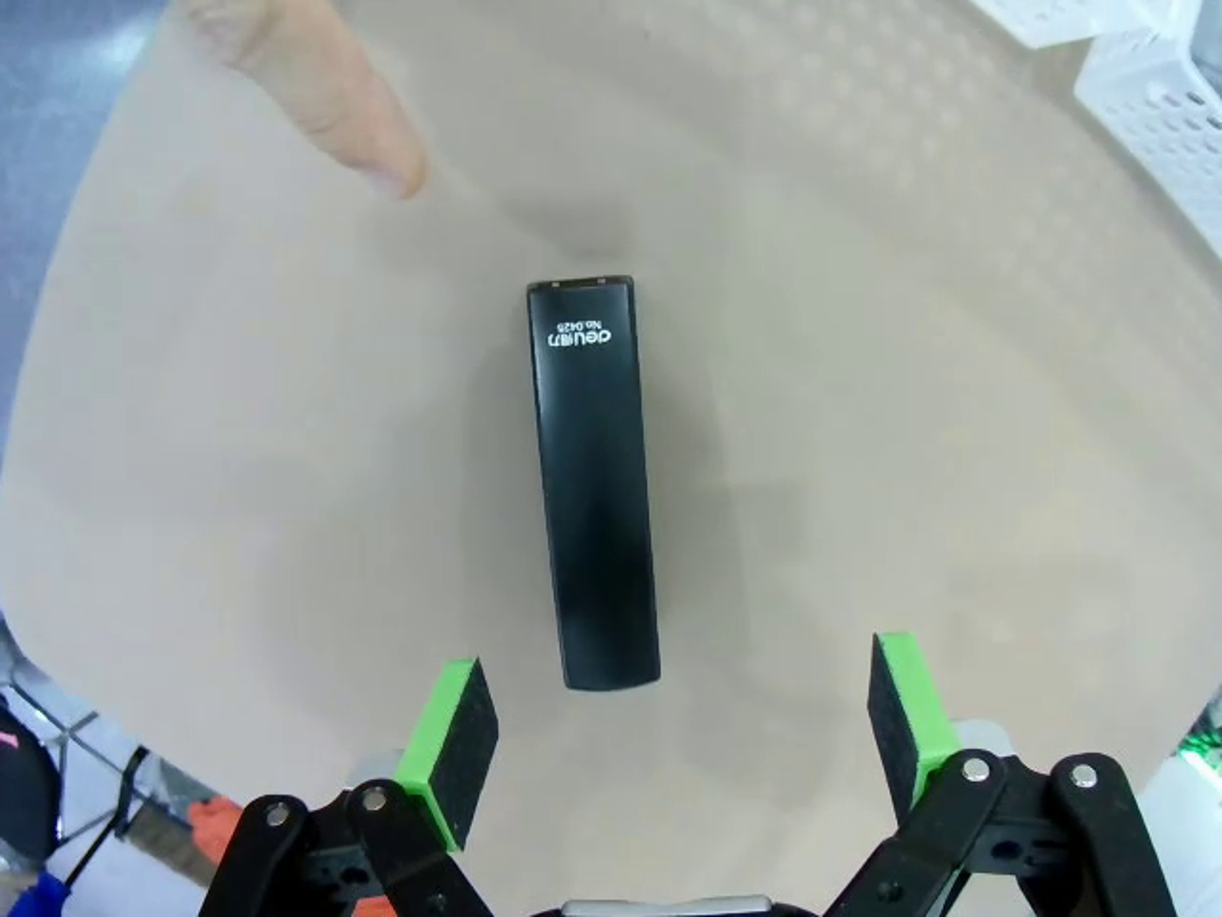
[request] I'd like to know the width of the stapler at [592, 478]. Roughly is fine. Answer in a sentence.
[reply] The physical width of the stapler at [592, 478] comes out to 3 centimetres.
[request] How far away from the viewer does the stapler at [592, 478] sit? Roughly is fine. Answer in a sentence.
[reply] From where the picture was taken, the stapler at [592, 478] is about 18 centimetres away.
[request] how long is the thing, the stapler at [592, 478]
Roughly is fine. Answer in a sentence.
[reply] The estimated length of the stapler at [592, 478] is 11 centimetres.
